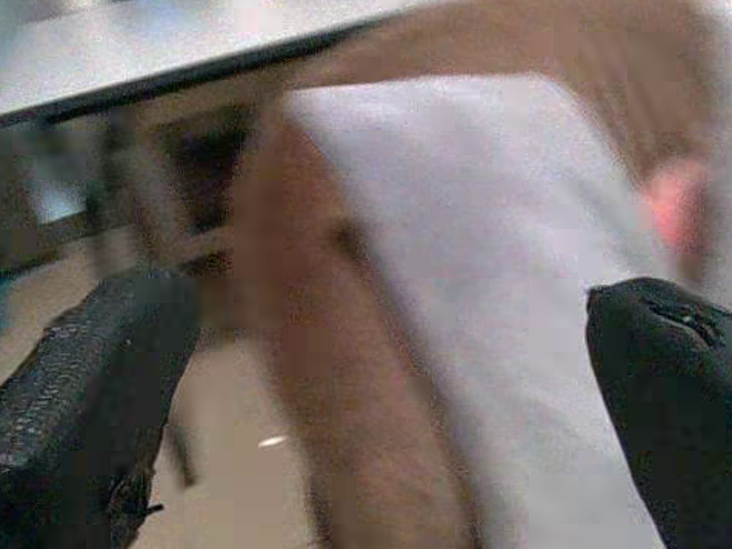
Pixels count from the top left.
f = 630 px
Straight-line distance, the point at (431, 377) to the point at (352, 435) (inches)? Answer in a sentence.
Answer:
I'd say 3.1 inches.
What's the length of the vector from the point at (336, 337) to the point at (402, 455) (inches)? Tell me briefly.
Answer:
Just about 3.8 inches.
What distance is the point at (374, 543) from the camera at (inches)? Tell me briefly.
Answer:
18.2 inches.
